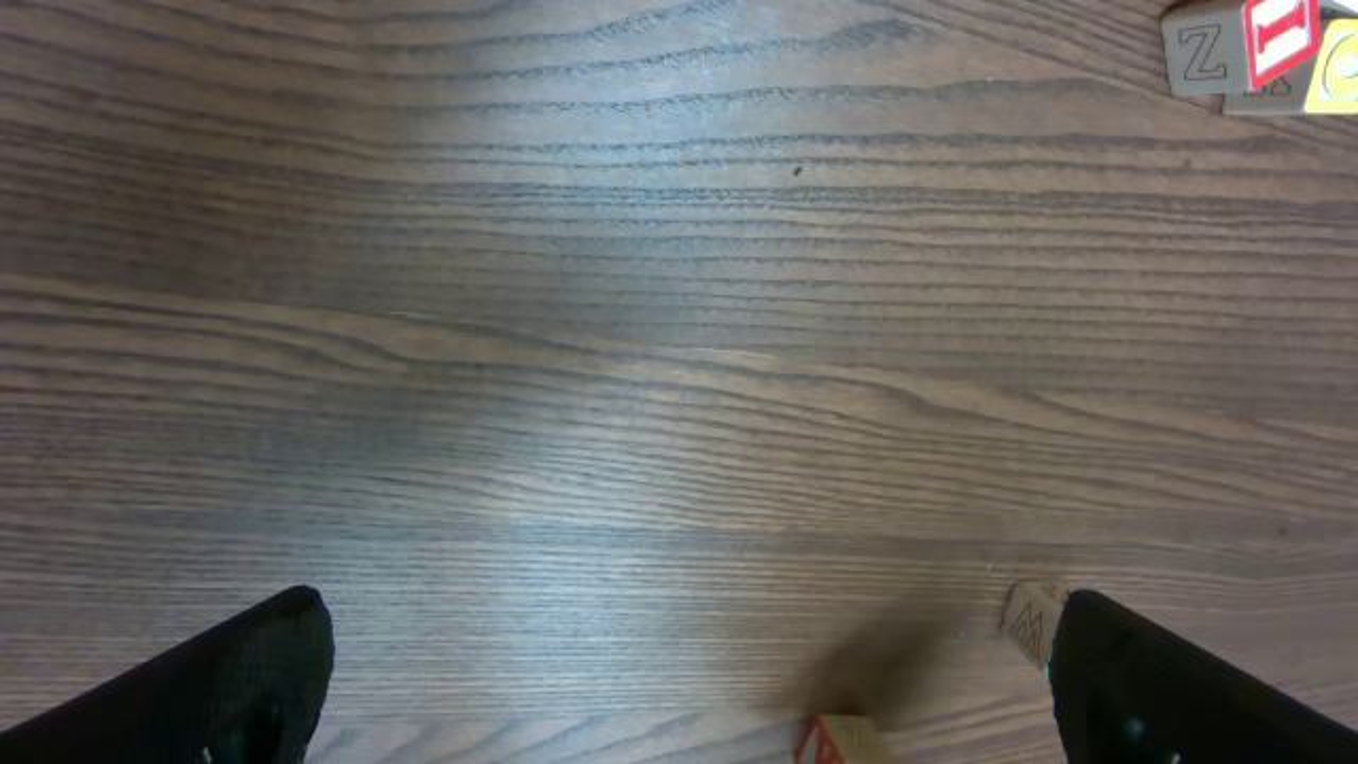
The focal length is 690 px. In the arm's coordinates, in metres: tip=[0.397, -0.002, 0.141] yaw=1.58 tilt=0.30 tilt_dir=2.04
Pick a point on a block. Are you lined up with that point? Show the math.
Block: at (1238, 41)
Going straight down, the gripper lands at: (562, 346)
Error right in the image ≈ 0.225 m
Error up in the image ≈ 0.100 m
Image right, in the arm's axes = (cos(yaw), sin(yaw)) = (cos(1.58), sin(1.58)) = (-0.009, 1.000)
Image up, in the arm's axes = (-sin(yaw), cos(yaw)) = (-1.000, -0.009)
Move = error right * image right + error up * image up = 0.225 * (-0.009, 1.000) + 0.100 * (-1.000, -0.009) = (-0.102, 0.224) m
Target = tip + move = (0.397, -0.002) + (-0.102, 0.224) = (0.295, 0.222) m
Distance to move = sqrt((-0.102)^2 + 0.224^2) = 0.246 m
Lined up (within 0.02 m)? 0.246 >= 0.02, so no
